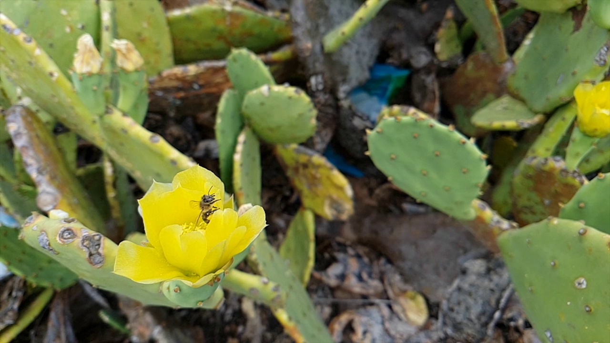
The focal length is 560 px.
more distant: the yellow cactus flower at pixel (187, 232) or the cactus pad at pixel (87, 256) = the cactus pad
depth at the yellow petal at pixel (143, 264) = 274 millimetres
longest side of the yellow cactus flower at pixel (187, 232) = 76 millimetres
